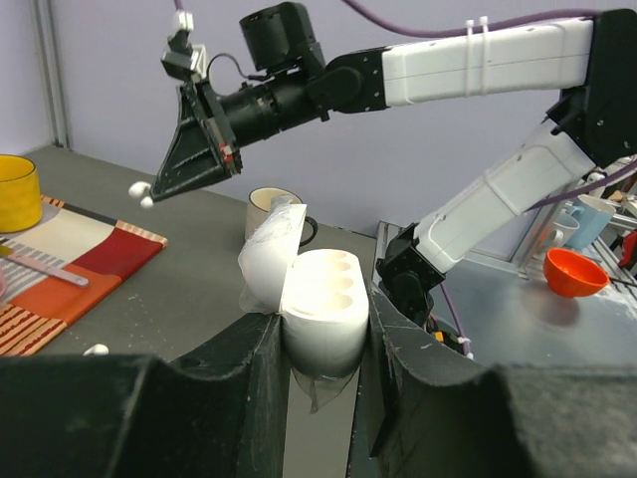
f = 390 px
[request] In terms of distance from the camera, does pixel 95,73 exceed pixel 419,348?
1) No
2) Yes
[reply] 2
[request] Measure how far pixel 244,259 and pixel 95,73 are from each other.
1) 45.3 centimeters
2) 86.3 centimeters
[reply] 2
[request] Give me the depth of pixel 211,152.
1) 40.0 centimeters
2) 22.1 centimeters
[reply] 1
[request] Between pixel 149,79 and pixel 530,80, which is further from where the shot was taken?
1) pixel 530,80
2) pixel 149,79
[reply] 2
[request] What distance separates pixel 244,259 from the camera?
1) 46.9 centimeters
2) 11.9 centimeters
3) 23.6 centimeters
[reply] 2
